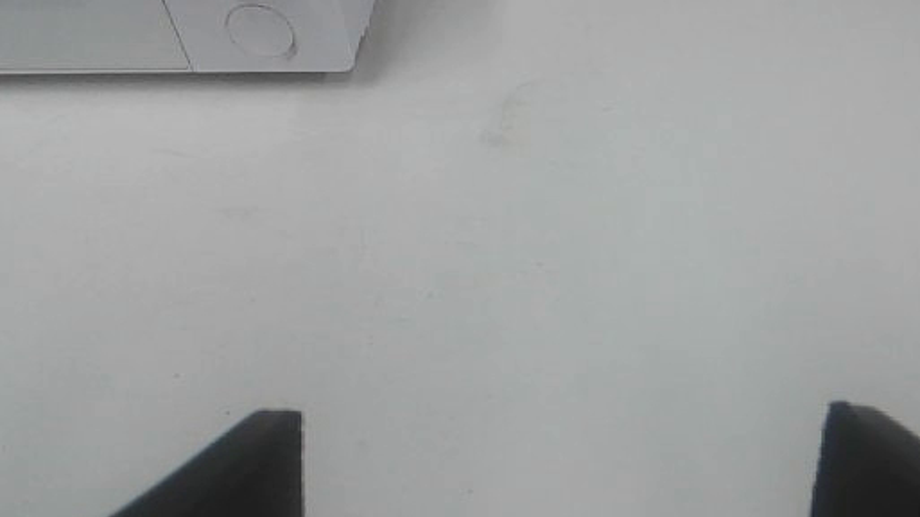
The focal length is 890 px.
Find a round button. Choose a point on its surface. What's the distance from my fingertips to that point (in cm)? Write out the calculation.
Where the fingertips would meet: at (560, 471), depth: about 12.0 cm
Round button: at (259, 27), depth: about 49.2 cm
Forward = object depth - fingertip depth = 49.2 - 12.0 = 37.2 cm
Right of the fingertips: about -16.4 cm
Down from the fingertips: about -14.6 cm
Total distance = sqrt(forward^2 + right^2 + down^2) = sqrt(37.2^2 + (-16.4)^2 + (-14.6)^2) = 43.2 cm
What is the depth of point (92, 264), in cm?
45.1
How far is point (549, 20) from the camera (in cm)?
57.1
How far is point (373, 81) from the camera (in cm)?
53.5
